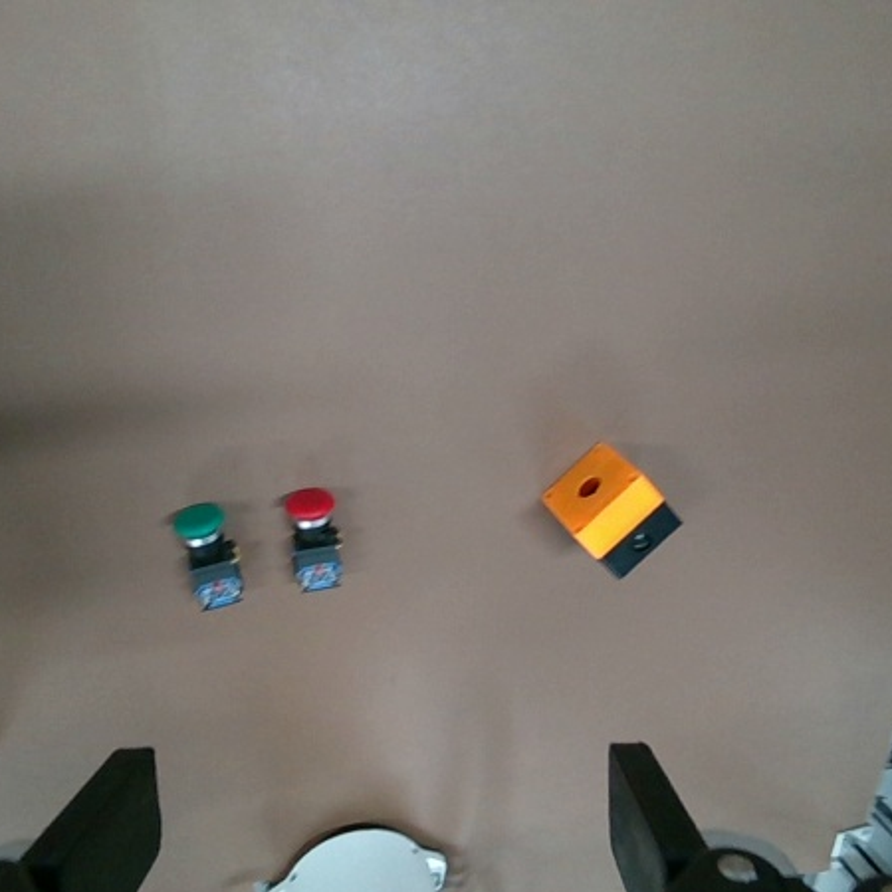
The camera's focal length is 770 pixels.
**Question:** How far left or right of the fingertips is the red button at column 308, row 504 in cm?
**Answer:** 8.2 cm left

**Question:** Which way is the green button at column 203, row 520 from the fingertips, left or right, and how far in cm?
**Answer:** 15.9 cm left

